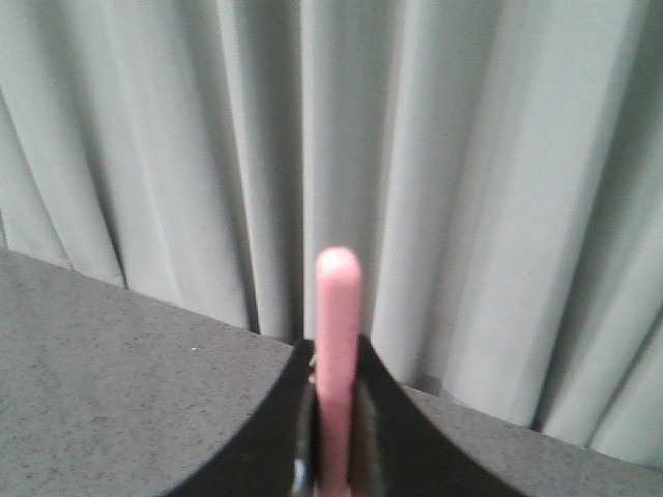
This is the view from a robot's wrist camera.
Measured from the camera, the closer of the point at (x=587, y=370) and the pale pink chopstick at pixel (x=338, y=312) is the pale pink chopstick at pixel (x=338, y=312).
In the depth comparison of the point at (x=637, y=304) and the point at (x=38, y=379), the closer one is the point at (x=637, y=304).
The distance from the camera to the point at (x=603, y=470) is 0.500 m.
